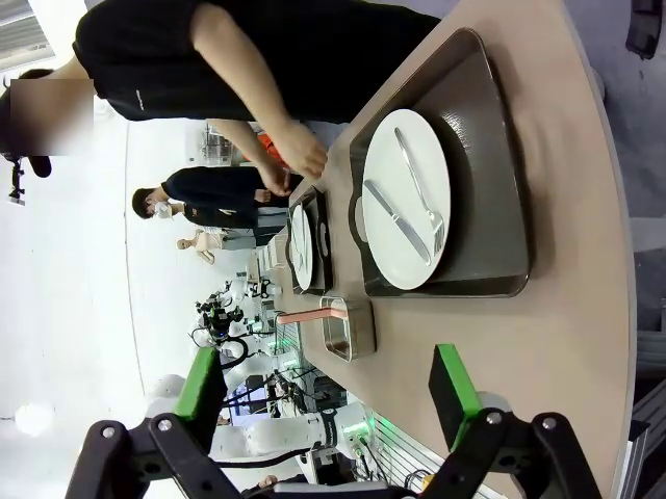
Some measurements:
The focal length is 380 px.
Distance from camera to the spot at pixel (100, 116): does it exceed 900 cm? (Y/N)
N
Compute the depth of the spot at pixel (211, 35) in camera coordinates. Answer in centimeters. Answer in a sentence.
Along the camera's viewing axis, the spot at pixel (211, 35) is 57.4 cm out.
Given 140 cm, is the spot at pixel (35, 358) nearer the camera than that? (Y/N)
N
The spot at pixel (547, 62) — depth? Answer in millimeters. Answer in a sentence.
The spot at pixel (547, 62) is at a depth of 277 mm.
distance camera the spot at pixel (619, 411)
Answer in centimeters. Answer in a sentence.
The spot at pixel (619, 411) sits 23.1 cm from the camera.
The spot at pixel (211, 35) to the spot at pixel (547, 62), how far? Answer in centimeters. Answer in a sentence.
From the spot at pixel (211, 35) to the spot at pixel (547, 62) it is 55.8 cm.
